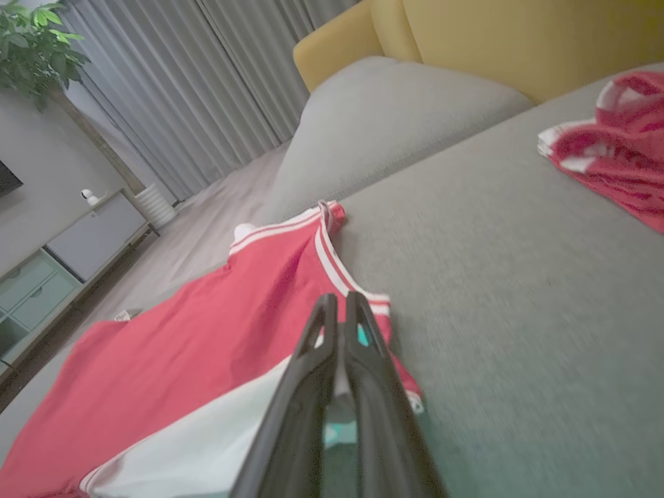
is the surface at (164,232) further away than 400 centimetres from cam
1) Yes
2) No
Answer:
2
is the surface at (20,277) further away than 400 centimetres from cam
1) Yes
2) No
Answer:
2
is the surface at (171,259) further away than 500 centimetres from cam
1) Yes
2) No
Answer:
2
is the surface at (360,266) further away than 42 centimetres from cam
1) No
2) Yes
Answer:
1
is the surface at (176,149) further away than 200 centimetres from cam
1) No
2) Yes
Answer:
2
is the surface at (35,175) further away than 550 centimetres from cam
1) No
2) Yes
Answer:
1
